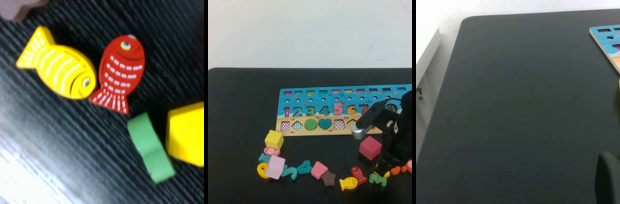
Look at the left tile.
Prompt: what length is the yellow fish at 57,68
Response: 4.0 centimetres

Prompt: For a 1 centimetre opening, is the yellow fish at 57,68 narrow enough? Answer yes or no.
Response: No

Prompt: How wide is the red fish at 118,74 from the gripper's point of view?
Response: 2.3 centimetres

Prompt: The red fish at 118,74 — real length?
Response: 4.1 centimetres

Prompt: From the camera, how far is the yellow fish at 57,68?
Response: 13.5 centimetres

